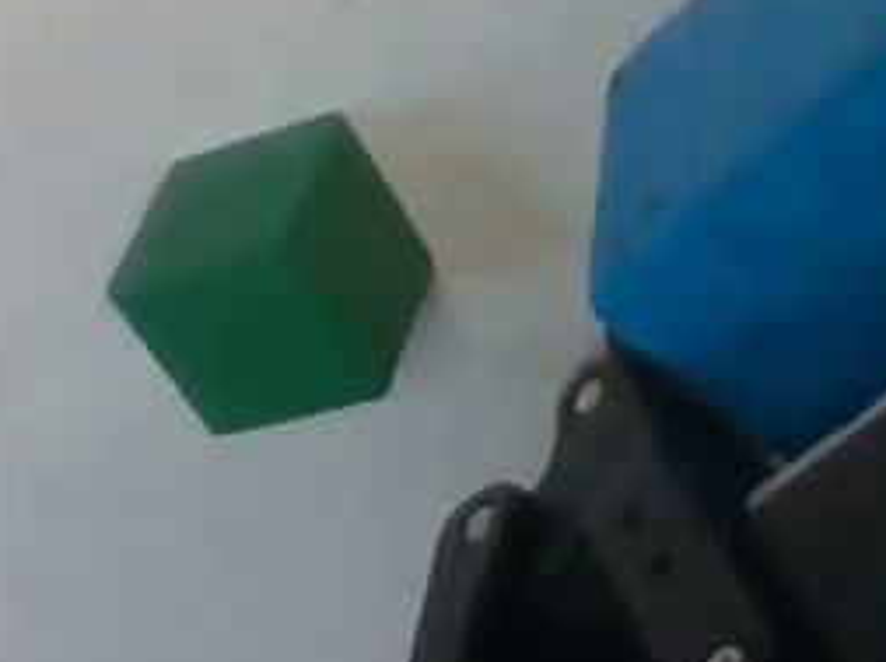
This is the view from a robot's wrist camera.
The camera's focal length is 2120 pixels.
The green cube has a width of 6.7 cm.
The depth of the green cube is 46.8 cm.
